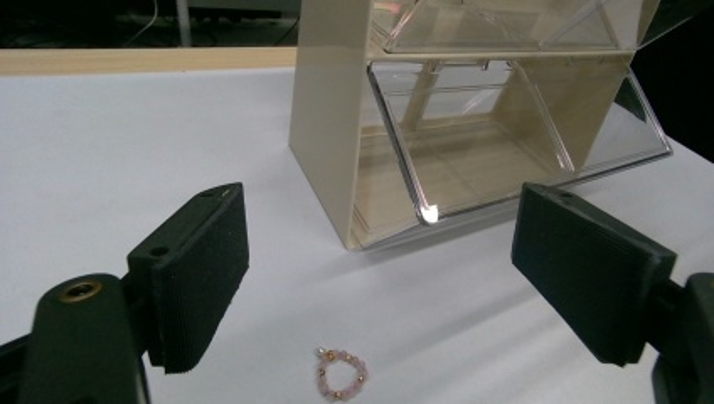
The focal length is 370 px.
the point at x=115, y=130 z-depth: 0.30 metres
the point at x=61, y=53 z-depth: 0.39 metres
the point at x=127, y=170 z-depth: 0.27 metres
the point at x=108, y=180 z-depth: 0.26 metres
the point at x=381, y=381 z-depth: 0.20 metres
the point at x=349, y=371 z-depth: 0.20 metres
